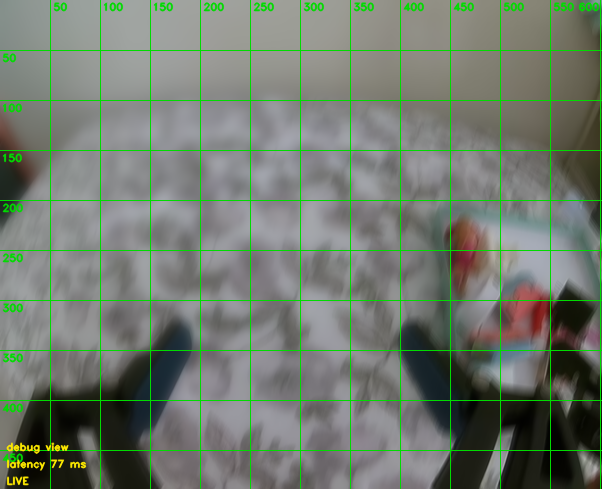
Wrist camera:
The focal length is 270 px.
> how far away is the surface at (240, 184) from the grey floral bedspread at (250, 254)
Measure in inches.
4.4 inches.
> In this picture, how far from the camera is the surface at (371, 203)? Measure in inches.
12.8 inches.
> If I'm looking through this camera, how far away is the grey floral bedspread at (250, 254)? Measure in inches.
11.4 inches.
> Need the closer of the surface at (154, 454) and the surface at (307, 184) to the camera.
The surface at (154, 454).
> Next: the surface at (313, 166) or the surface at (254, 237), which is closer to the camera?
The surface at (254, 237).
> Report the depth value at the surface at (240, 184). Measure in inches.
13.9 inches.
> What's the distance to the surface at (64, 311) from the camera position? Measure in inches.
9.8 inches.
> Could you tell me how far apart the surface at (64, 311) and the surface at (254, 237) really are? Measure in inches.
11.0 inches.
